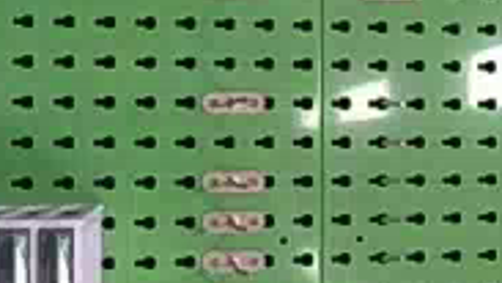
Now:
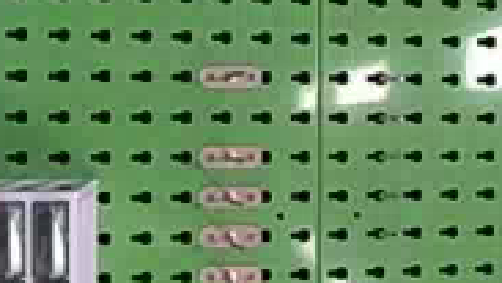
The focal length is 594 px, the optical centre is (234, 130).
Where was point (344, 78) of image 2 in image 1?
[346, 103]
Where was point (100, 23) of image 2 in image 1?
[104, 50]
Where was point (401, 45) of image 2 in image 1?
[403, 70]
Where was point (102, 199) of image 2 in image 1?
[107, 224]
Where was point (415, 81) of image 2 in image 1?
[417, 105]
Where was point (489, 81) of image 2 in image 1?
[490, 105]
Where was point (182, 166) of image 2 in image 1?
[185, 191]
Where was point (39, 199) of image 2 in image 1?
[45, 226]
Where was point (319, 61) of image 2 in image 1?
[321, 87]
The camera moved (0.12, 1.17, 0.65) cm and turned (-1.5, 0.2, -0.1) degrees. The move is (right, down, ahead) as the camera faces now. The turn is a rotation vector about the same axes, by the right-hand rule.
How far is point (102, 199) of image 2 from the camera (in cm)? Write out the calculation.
In image 1: (107, 224)
Lens distortion: small
Corrected for the turn = (107, 224) rotated by (1.5, -0.2, 0.1) degrees = (105, 208)
Disparity in y = 208 - 199 = 9 px, too small to triangulate
Estimated depth: about 74.6 cm
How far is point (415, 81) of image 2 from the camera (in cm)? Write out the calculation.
In image 1: (417, 105)
Lens distortion: small
Corrected for the turn = (417, 105) rotated by (1.5, -0.2, 0.1) degrees = (415, 90)
Disparity in y = 90 - 81 = 9 px, too small to triangulate
Estimated depth: about 78.5 cm
